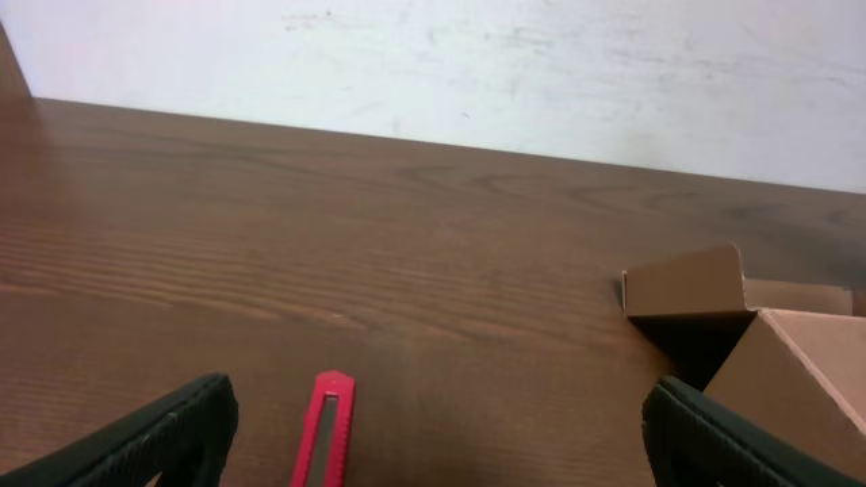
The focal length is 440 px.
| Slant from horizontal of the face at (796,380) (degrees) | 89 |
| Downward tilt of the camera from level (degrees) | 36 |
